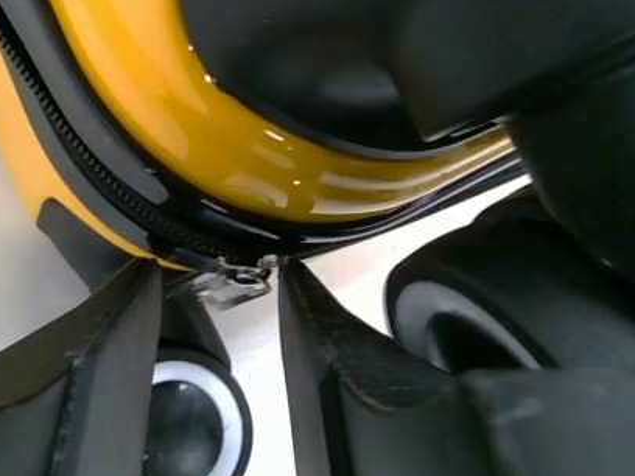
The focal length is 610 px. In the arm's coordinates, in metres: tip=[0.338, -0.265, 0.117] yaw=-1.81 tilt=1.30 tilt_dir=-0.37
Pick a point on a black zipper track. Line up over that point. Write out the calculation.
Black zipper track: at (164, 227)
Going straight down, the gripper lands at: (218, 270)
Error right in the picture ≈ -0.019 m
Error up in the picture ≈ 0.003 m
Picture right, in the arm's axes = (cos(yaw), sin(yaw)) = (cos(-1.81), sin(-1.81)) = (-0.237, -0.972)
Picture up, in the arm's axes = (-sin(yaw), cos(yaw)) = (0.972, -0.237)
Move = error right · picture right + error up · picture up = -0.019 · (-0.237, -0.972) + 0.003 · (0.972, -0.237) = (0.007, 0.018) m
Goal = tip + move = (0.338, -0.265) + (0.007, 0.018) = (0.345, -0.247) m
Distance to move = √(0.007² + 0.018²) = 0.019 m
Lined up to begin with (within 0.02 m)? 0.019 < 0.02, so yes
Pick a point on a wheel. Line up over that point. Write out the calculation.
Wheel: at (215, 464)
Going straight down, the gripper lands at: (218, 270)
Error right in the picture ≈ 0.033 m
Error up in the picture ≈ -0.046 m
Picture right, in the arm's axes = (cos(yaw), sin(yaw)) = (cos(-1.81), sin(-1.81)) = (-0.237, -0.972)
Picture up, in the arm's axes = (-sin(yaw), cos(yaw)) = (0.972, -0.237)
Move = error right · picture right + error up · picture up = 0.033 · (-0.237, -0.972) + (-0.046) · (0.972, -0.237) = (-0.053, -0.021) m
Goal = tip + move = (0.338, -0.265) + (-0.053, -0.021) = (0.285, -0.286) m
Distance to move = √((-0.053)² + (-0.021)²) = 0.057 m
Lined up to begin with (within 0.02 m)? 0.057 ≥ 0.02, so no
